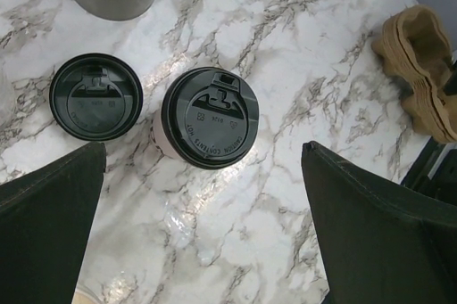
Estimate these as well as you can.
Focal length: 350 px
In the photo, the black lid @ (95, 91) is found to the left of the gripper.
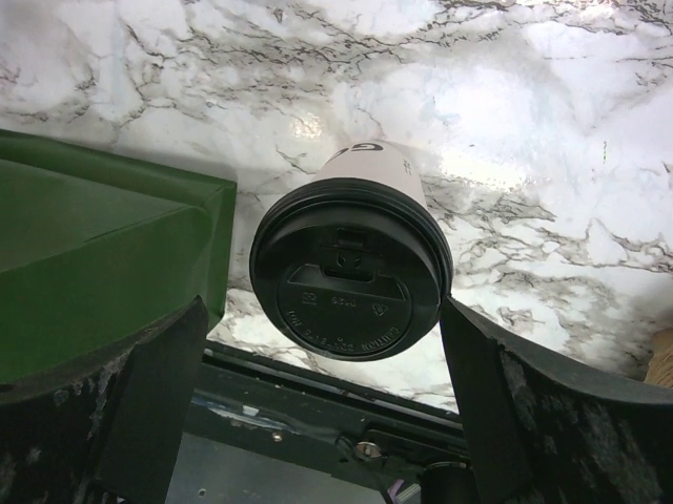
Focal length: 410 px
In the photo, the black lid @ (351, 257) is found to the right of the gripper.
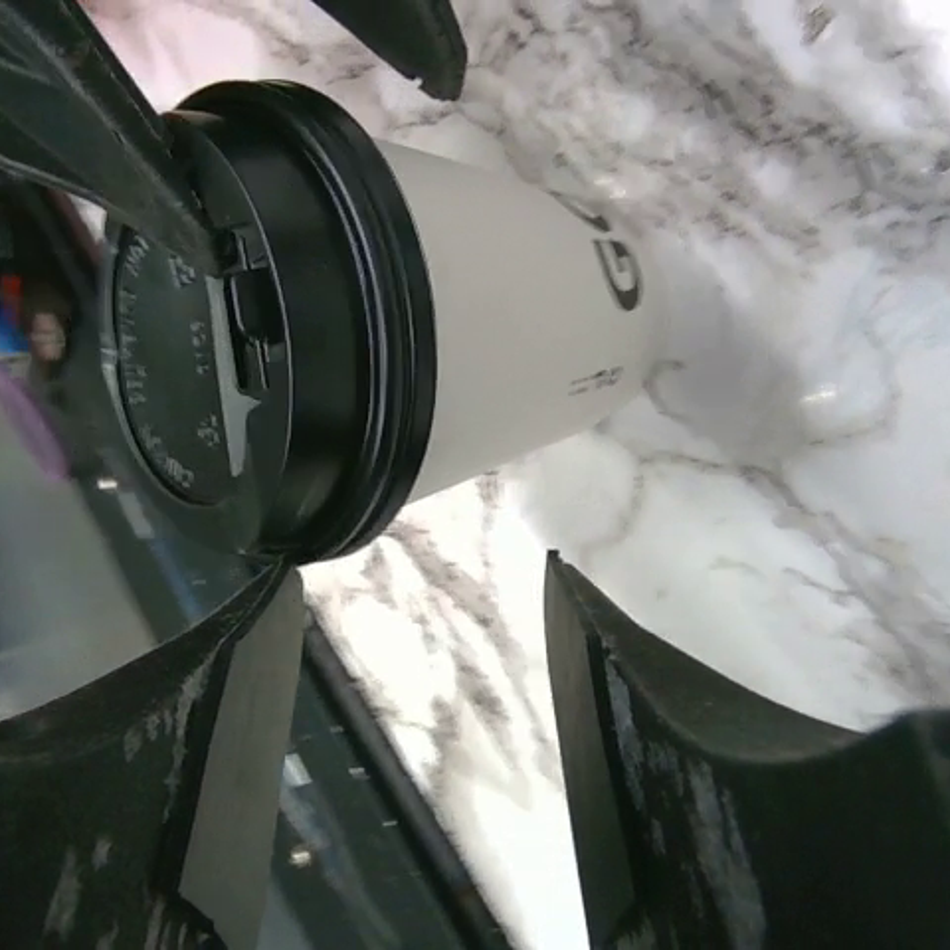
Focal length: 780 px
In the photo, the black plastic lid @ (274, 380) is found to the left of the gripper.
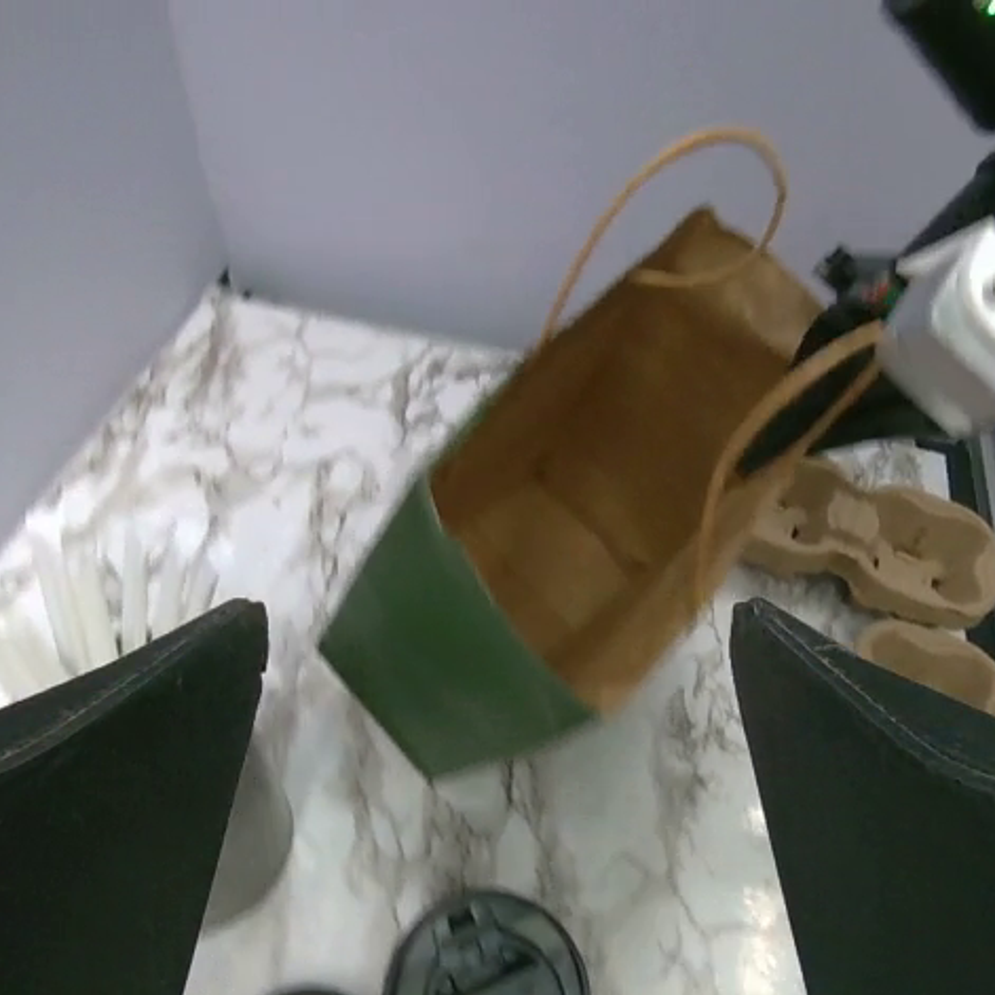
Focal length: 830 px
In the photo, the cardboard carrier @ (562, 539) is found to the right of the gripper.
